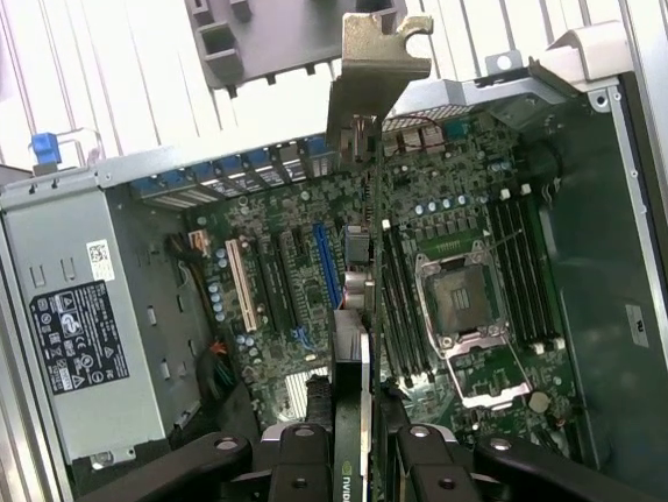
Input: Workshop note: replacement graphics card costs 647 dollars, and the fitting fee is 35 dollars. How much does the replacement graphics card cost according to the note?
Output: 647 dollars
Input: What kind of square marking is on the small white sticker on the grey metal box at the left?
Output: A QR-style code
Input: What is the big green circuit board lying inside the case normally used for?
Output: It connects a computer's processor, memory and other parts so they can work together.
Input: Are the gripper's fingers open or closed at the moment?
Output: Closed, pinching a card
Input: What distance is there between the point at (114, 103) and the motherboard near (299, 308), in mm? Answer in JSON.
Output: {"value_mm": 274}
